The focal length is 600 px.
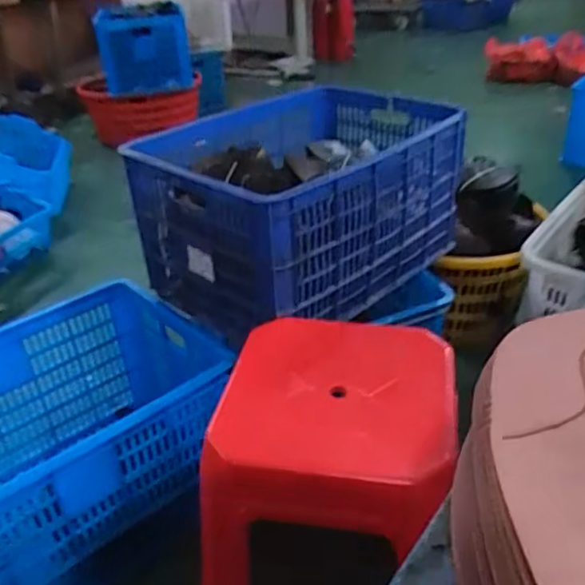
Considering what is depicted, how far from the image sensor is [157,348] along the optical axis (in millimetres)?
1308

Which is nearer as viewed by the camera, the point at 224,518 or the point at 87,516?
the point at 224,518

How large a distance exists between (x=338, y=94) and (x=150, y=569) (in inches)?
42.84

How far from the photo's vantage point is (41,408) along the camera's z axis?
1.31 meters

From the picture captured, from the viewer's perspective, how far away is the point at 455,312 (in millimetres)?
1585

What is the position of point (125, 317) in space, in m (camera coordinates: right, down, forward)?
(-0.369, 0.056, 1.336)

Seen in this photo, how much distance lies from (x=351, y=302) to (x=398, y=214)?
0.661 feet

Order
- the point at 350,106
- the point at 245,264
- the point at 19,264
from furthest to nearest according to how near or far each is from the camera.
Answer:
the point at 19,264
the point at 350,106
the point at 245,264

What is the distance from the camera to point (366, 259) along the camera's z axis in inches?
43.35

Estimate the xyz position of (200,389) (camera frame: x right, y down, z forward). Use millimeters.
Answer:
(-158, 167, 1042)

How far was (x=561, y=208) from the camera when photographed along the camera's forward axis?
5.236 feet

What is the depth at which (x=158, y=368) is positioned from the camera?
133.0 centimetres

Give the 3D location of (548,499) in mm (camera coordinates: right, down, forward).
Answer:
(97, 78, 228)

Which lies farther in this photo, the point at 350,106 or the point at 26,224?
the point at 26,224

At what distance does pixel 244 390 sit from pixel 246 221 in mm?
258

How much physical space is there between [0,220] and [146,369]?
3.588 feet

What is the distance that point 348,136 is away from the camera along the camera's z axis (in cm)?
153.1

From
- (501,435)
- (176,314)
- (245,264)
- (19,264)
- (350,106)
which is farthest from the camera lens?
(19,264)

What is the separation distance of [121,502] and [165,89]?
2.14 meters

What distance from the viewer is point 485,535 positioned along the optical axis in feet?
0.75

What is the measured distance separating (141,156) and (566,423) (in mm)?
938

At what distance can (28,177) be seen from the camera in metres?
2.29

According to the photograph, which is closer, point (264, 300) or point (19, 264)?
point (264, 300)
